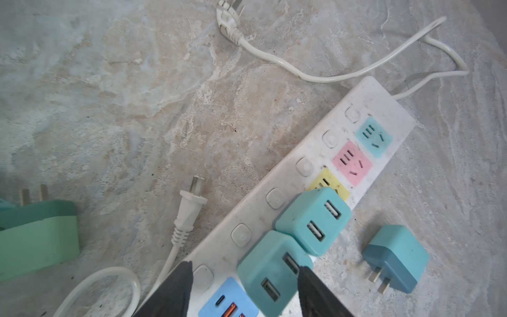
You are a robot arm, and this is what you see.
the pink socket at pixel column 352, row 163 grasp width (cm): 3.4
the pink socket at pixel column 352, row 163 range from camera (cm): 17.6
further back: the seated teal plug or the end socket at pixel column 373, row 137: end socket
